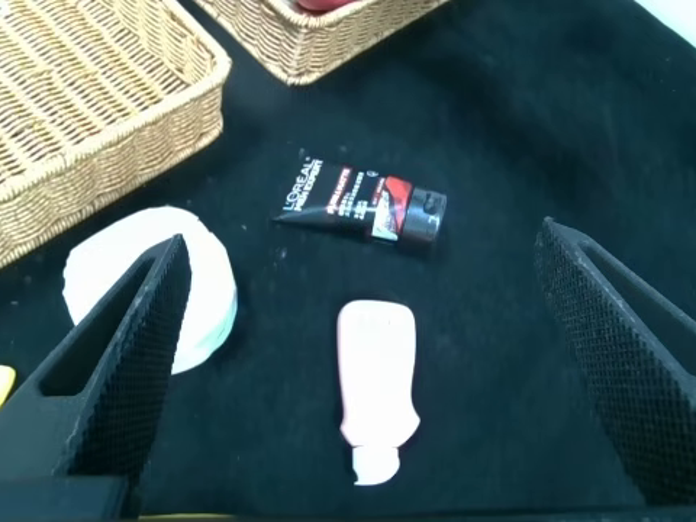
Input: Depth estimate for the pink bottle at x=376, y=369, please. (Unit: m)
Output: 0.303 m
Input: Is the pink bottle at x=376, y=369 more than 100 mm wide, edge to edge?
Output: no
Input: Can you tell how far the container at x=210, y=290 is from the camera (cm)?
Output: 29.1 cm
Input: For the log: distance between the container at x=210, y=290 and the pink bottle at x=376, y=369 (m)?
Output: 0.117 m
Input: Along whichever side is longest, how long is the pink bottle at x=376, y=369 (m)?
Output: 0.114 m
